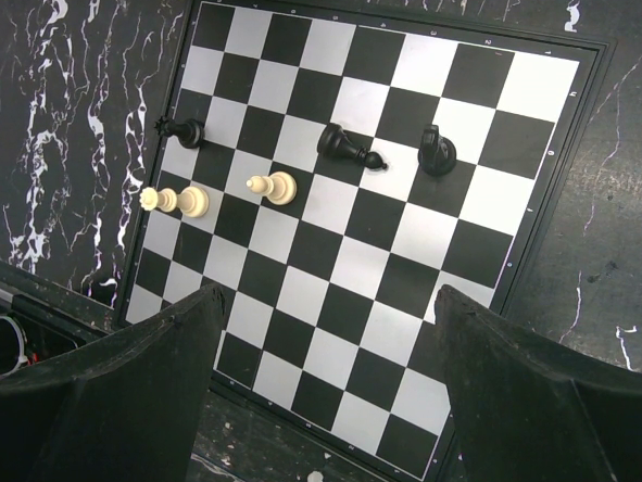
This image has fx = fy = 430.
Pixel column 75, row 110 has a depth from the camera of 44.2 cm.
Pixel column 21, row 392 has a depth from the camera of 5.6 cm.
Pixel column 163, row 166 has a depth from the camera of 36.9 cm.
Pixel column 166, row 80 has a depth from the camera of 39.2 cm.
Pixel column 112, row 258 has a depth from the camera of 42.7 cm.
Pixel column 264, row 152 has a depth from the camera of 32.8 cm.
